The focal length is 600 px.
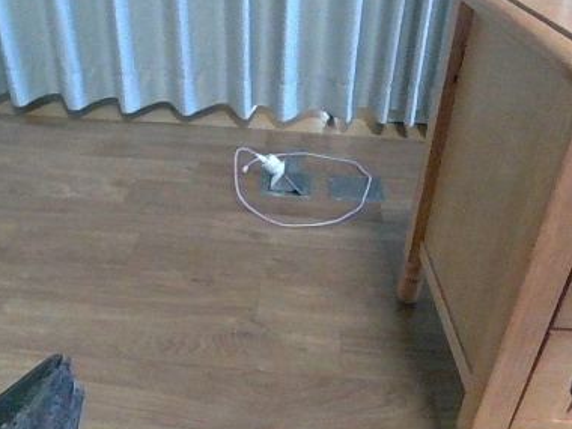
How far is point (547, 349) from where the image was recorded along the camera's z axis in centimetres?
57.2

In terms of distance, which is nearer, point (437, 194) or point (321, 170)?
point (437, 194)

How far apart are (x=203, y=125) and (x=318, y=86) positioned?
13.35 inches

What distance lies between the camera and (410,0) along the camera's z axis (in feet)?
5.040

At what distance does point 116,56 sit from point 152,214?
0.543 meters

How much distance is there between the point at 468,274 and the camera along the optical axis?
70.6cm

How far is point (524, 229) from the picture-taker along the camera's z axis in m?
0.530

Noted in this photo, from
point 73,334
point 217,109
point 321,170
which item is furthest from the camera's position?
point 217,109

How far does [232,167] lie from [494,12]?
955 mm

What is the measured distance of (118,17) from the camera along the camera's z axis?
1.517m

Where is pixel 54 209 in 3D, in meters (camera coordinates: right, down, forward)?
(-0.492, -0.009, 1.260)

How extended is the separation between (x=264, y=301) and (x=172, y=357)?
20.1cm

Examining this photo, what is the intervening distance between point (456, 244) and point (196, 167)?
847 millimetres

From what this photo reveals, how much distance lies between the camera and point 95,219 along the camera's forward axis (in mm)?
1238

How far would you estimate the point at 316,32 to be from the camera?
159.6cm

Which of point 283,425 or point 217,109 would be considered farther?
point 217,109

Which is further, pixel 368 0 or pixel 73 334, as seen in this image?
pixel 368 0

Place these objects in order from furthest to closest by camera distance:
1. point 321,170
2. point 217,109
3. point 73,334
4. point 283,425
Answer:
point 217,109 > point 321,170 > point 73,334 > point 283,425

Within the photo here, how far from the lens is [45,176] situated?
139.1 centimetres

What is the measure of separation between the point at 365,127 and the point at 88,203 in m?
0.844

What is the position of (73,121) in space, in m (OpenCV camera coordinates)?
(-0.604, -0.263, 1.696)

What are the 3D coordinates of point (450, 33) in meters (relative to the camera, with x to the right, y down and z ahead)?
(0.207, -0.226, 0.783)

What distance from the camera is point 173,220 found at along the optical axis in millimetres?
1251
